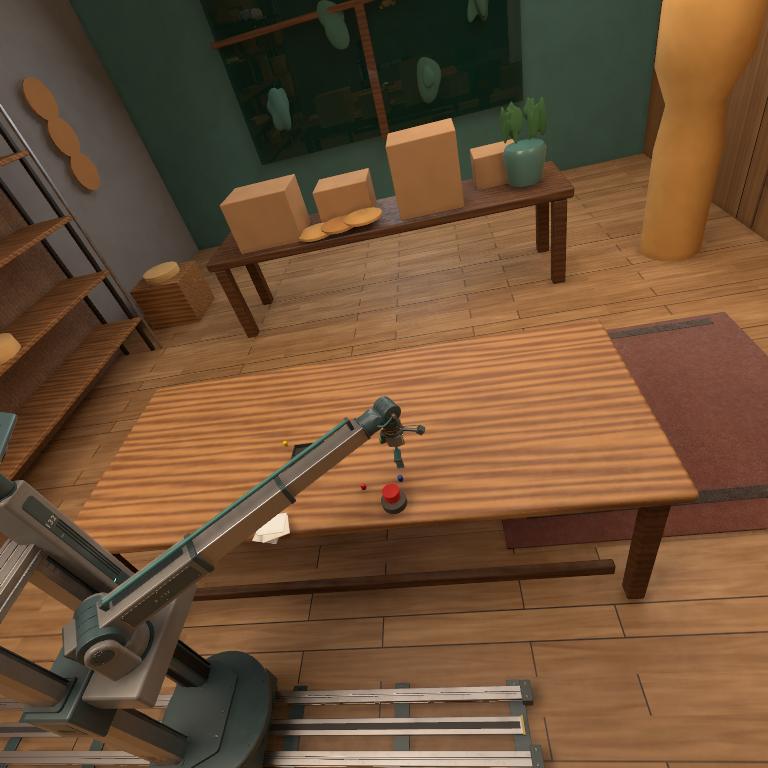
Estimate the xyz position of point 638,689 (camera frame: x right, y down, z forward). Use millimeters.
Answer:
(945, 1135, 1698)

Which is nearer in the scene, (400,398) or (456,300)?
(400,398)

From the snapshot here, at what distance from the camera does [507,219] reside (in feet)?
16.505

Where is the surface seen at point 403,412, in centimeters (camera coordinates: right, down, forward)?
(8.4, 12.3, 196.5)

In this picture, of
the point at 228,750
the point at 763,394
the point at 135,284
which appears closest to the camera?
the point at 228,750

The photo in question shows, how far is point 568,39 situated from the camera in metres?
4.878

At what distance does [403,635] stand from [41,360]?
3.680m

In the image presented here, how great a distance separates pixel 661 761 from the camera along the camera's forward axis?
1.540m

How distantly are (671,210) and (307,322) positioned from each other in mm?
3124

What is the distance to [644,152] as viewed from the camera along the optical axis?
5.513m

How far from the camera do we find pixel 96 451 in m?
3.567

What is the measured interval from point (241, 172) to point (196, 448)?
496.5 centimetres

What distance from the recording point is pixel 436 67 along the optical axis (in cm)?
498.8

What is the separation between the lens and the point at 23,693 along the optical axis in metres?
1.158

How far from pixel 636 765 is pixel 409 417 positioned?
1.424 meters

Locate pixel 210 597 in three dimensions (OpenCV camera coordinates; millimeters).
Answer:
(-815, 1003, 2148)

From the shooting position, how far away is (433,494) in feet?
5.301

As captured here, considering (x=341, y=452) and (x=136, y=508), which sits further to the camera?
(x=136, y=508)

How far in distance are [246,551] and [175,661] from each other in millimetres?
884

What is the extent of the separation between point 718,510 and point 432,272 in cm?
311.7

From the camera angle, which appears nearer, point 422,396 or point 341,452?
point 341,452

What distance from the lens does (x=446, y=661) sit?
1.913m

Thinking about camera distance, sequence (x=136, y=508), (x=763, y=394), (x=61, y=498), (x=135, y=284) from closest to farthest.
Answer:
(x=136, y=508) → (x=763, y=394) → (x=61, y=498) → (x=135, y=284)
